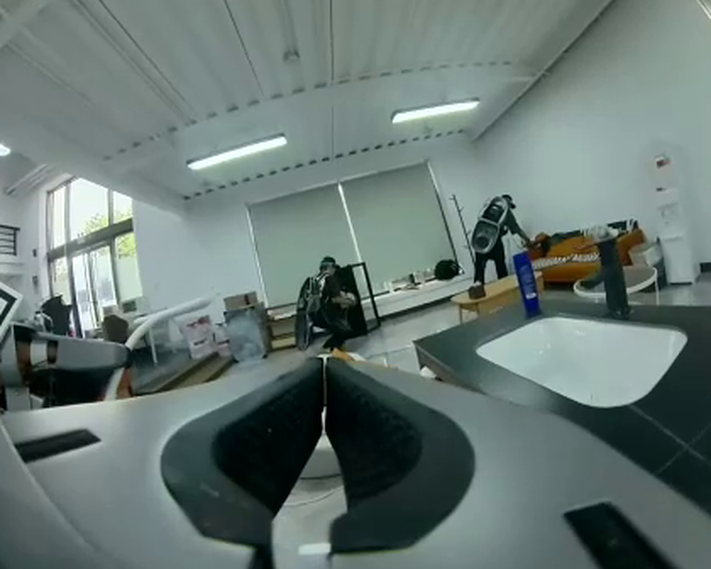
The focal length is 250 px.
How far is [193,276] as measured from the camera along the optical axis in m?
4.181

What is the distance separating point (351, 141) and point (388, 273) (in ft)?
7.812

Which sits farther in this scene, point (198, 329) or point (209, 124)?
point (198, 329)

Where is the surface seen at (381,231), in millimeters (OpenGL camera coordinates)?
(486, 951, -4546)

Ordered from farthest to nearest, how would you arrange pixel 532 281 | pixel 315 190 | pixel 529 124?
pixel 315 190
pixel 529 124
pixel 532 281

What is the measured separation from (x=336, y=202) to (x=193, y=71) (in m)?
3.196

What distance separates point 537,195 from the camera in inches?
135.98

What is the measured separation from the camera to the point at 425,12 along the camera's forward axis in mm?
1392

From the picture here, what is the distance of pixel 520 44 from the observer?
1914 mm

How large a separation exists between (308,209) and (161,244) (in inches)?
117.17

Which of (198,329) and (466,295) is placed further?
(198,329)

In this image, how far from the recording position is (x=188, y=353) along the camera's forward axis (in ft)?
11.996

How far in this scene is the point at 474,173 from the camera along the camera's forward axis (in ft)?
14.619

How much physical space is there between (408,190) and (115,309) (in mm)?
5928

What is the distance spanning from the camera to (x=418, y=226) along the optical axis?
459.7cm

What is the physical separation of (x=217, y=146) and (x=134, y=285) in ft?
13.040

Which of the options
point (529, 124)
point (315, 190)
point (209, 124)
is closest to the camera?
point (209, 124)

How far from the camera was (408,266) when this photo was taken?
4665mm

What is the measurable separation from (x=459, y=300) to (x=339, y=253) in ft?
8.214

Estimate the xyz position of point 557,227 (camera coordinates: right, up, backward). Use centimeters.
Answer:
(305.8, 71.1, -330.4)

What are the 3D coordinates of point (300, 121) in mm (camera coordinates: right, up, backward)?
(-651, 1996, -2660)

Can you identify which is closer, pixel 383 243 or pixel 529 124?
pixel 529 124

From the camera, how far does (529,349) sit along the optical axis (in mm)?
607
